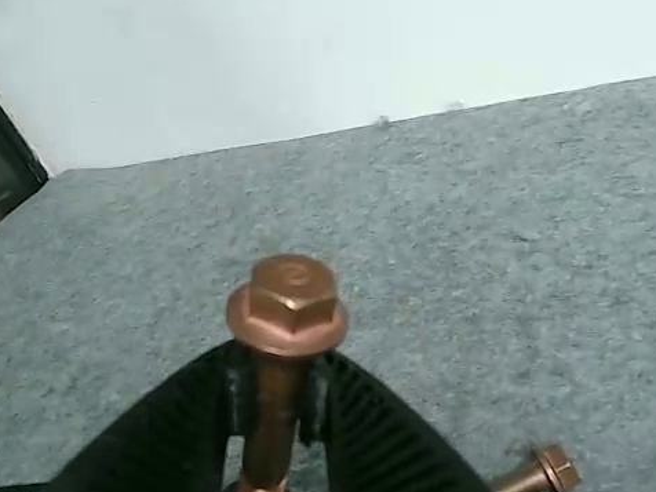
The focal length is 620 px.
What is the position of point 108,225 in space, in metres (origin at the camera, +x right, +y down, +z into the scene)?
(-0.201, -0.019, 0.567)

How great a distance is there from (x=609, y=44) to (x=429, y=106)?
0.435ft

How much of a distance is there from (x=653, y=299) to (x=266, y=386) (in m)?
0.216

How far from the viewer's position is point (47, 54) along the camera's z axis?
0.614m

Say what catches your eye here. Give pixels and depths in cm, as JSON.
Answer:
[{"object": "bolt", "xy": [288, 306], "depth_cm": 9.6}]

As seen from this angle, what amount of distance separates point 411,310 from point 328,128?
26.4 cm

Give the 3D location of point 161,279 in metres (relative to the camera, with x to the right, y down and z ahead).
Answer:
(-0.119, 0.024, 0.444)

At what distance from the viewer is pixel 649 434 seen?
0.219 metres

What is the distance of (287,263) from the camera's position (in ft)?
0.333

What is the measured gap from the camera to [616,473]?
21.3 cm

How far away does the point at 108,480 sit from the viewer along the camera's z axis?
0.082 m

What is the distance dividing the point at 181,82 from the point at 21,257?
0.735 ft

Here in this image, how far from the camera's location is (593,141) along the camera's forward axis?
1.227 ft

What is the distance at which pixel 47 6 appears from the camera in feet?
1.890

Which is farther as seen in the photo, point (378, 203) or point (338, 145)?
point (338, 145)

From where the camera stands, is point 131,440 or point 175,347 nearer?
point 131,440

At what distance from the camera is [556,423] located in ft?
0.772

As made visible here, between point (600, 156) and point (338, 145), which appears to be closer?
point (600, 156)
